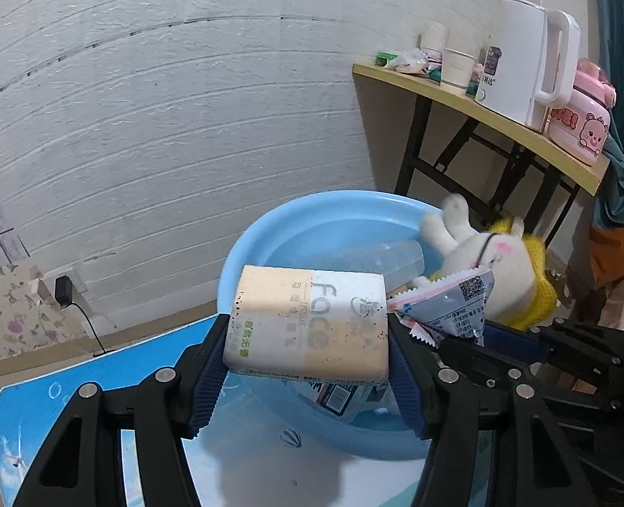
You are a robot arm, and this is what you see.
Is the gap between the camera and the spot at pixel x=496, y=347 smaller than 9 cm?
No
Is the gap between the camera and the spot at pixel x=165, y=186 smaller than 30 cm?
No
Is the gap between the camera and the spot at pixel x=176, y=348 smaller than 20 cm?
No
